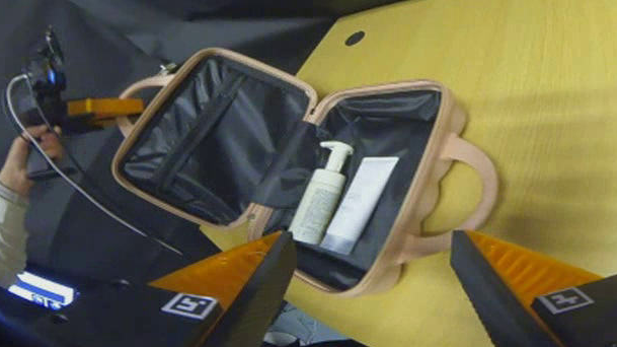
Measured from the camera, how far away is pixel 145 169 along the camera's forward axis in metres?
0.463

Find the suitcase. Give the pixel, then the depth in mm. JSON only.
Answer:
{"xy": [406, 217], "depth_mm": 279}

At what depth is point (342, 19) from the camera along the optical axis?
69.6 cm

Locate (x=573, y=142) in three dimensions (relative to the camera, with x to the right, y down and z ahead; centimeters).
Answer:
(26.8, -2.4, 24.5)

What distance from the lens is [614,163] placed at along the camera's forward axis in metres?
0.205

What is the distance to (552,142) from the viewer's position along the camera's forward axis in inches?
10.41

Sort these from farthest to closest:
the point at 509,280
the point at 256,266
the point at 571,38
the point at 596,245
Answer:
1. the point at 571,38
2. the point at 596,245
3. the point at 256,266
4. the point at 509,280

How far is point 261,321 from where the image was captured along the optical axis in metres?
0.110

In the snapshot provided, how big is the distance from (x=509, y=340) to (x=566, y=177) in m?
0.256

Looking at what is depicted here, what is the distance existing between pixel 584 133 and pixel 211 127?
1.668ft

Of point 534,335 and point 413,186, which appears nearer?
point 534,335

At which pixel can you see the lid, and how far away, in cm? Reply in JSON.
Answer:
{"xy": [210, 138], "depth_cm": 49.7}

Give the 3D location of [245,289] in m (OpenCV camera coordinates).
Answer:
(-0.024, 0.048, 0.109)

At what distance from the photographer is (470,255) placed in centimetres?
12.3

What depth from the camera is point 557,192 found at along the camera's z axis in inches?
9.63

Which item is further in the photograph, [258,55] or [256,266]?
[258,55]

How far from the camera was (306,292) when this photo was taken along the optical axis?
42.4 cm

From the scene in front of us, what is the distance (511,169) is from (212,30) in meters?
0.797

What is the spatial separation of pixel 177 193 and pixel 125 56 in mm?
653
